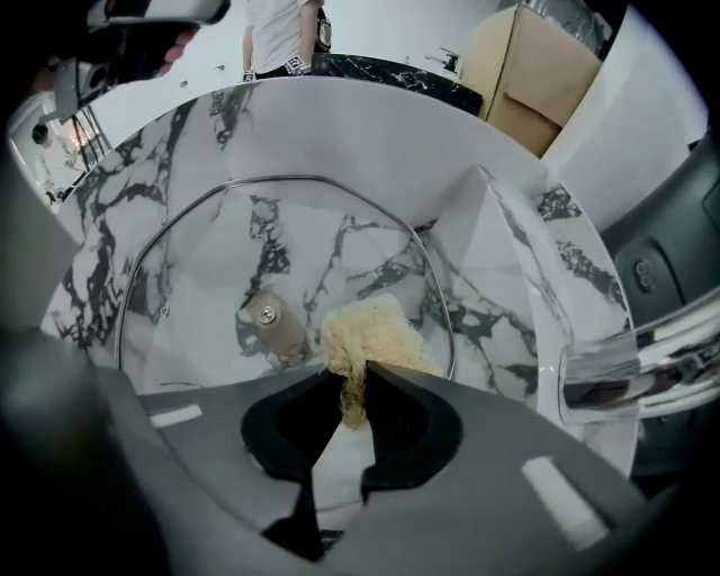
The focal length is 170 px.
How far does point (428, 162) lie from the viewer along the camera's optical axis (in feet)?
0.496

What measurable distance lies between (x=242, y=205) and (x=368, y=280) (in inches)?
8.88

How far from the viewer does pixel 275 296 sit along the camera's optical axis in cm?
17.6

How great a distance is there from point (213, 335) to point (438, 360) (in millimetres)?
228

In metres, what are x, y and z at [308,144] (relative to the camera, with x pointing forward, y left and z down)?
(0.155, 0.056, -0.153)

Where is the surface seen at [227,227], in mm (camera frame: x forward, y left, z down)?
(200, 186, -76)

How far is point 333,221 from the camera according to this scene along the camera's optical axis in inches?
9.24

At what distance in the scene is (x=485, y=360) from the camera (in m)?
0.089

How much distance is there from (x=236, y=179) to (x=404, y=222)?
0.866ft

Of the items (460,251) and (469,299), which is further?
(460,251)

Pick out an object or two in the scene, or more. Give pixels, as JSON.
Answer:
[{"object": "beige scrub sponge", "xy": [367, 332]}, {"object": "faucet", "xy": [640, 359]}, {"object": "clear lid", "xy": [225, 259]}]

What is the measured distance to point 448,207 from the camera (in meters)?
0.188

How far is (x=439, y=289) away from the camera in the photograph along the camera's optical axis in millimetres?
176

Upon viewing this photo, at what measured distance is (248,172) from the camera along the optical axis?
0.193m

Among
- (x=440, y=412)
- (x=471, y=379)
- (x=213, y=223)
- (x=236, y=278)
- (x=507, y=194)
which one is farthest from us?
(x=213, y=223)

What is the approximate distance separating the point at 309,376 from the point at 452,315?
0.126m

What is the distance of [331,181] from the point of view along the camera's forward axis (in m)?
0.197

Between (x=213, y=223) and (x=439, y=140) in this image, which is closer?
(x=439, y=140)
